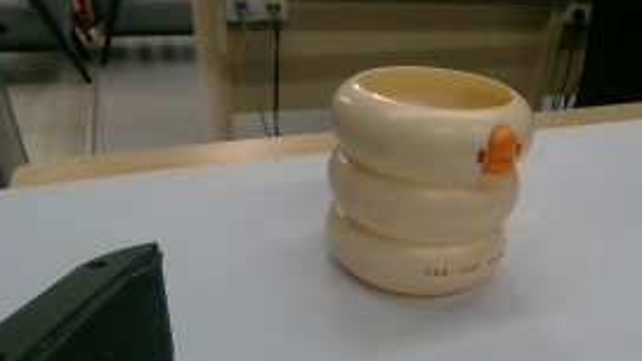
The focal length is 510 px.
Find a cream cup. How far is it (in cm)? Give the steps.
Position in the image: (433, 123)
Edges: (332, 112), (531, 137)
Apparent size = sqrt((531 - 332)^2 + (137 - 112)^2) = 201 px
True size: about 9.5 cm
Distance from the camera = focal length * true size / apparent size = 510 * 9.5 / 201 = 24.1 cm
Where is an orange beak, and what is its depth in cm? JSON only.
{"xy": [494, 156], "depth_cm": 22.6}
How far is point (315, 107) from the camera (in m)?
1.70
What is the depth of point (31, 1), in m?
2.72
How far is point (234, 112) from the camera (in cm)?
160.9
